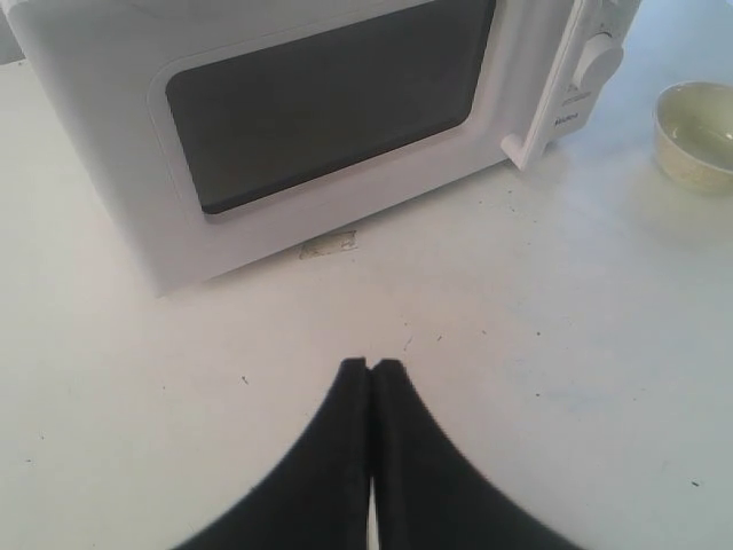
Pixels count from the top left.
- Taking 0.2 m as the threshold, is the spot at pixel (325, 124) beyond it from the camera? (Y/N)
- Y
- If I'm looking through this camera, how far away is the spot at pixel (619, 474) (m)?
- 0.37 m
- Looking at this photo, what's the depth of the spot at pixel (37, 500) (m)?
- 0.35 m
